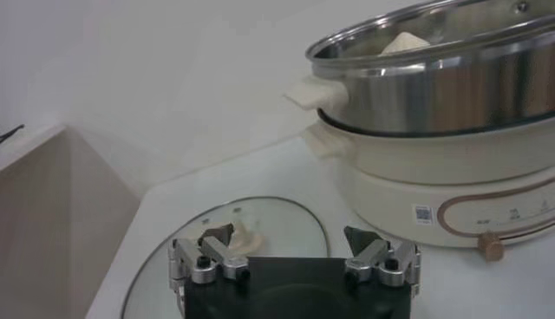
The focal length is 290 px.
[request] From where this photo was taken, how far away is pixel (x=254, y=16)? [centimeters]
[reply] 55.5 cm
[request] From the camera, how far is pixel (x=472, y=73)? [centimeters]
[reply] 21.1 cm
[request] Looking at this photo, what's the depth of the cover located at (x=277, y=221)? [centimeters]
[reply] 44.2 cm
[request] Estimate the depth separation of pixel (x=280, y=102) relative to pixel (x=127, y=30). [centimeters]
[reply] 10.8 cm
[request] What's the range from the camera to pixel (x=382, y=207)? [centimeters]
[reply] 33.4 cm
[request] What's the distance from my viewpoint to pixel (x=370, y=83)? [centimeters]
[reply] 25.4 cm
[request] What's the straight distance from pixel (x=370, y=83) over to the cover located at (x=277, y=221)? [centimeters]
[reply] 26.3 cm
